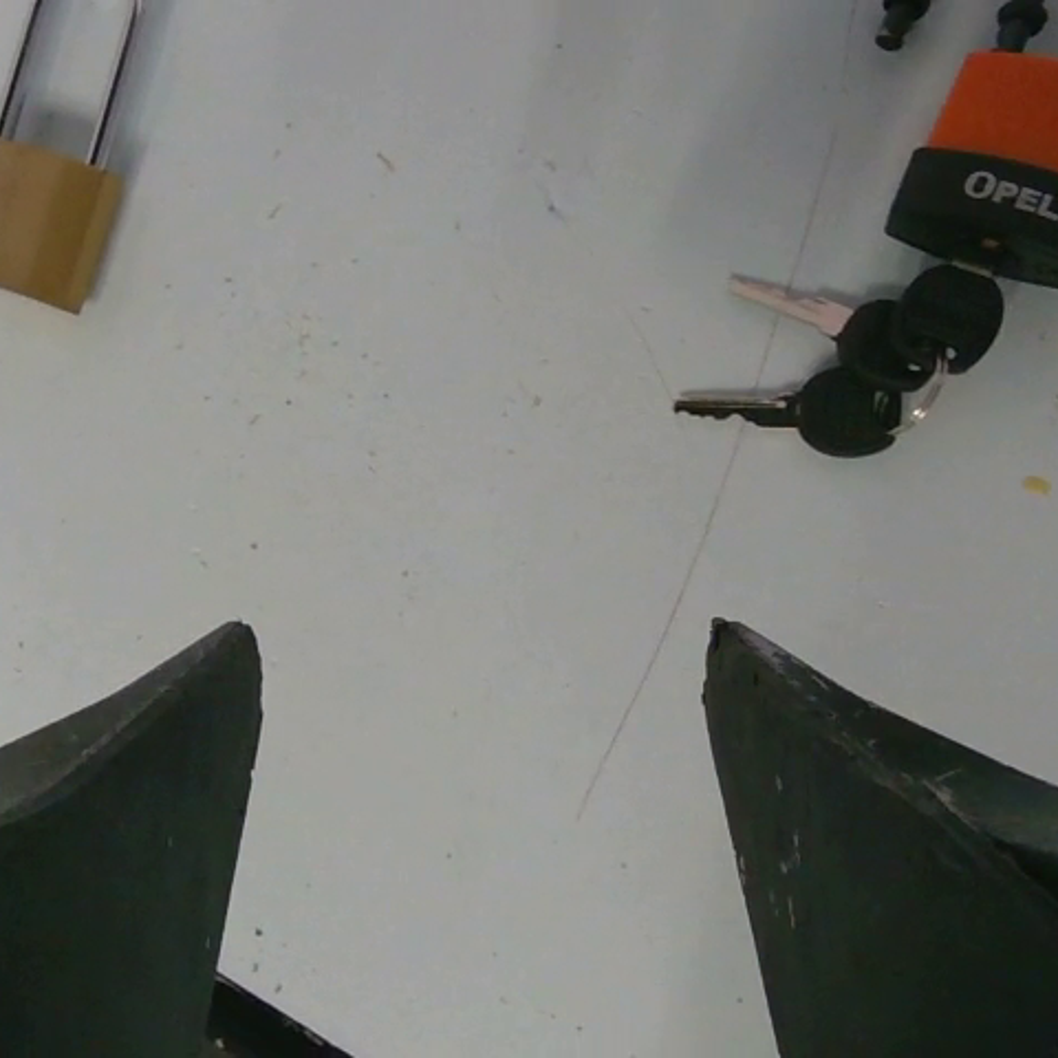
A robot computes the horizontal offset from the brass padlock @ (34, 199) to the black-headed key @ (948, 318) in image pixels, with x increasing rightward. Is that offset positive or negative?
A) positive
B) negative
A
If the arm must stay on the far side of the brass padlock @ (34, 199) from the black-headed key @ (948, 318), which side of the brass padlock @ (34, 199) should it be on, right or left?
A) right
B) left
B
